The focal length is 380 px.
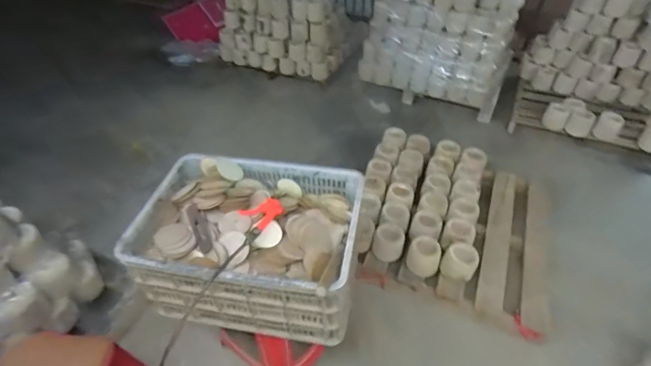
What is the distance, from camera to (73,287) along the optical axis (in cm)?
141.9

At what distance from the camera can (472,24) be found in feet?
7.429

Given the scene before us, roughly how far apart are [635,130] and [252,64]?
7.880ft

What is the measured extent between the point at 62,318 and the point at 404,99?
2153 mm

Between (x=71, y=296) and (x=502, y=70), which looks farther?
(x=502, y=70)

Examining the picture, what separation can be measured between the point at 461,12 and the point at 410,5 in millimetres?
308

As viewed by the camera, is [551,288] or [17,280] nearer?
[17,280]

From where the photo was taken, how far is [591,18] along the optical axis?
219.0cm

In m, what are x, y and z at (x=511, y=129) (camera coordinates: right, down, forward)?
(1.112, -0.319, 2.252)

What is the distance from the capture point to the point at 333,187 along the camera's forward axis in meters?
1.153

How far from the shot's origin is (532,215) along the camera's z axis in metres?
1.794

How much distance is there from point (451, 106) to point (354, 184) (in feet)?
5.033

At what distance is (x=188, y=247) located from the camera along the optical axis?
3.173ft

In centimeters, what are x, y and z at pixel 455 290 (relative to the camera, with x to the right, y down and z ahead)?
(51.3, 42.5, 148.9)

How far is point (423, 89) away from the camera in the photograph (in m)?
2.443

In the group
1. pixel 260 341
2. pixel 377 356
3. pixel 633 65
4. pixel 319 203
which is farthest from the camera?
pixel 633 65

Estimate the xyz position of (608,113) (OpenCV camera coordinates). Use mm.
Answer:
(1540, -380, 2048)

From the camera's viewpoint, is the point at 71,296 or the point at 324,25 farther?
the point at 324,25

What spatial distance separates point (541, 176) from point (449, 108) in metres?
0.695

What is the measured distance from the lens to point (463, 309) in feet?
4.816

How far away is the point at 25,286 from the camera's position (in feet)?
3.966

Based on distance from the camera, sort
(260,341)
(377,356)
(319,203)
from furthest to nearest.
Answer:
1. (377,356)
2. (260,341)
3. (319,203)

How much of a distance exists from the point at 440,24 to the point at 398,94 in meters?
0.489
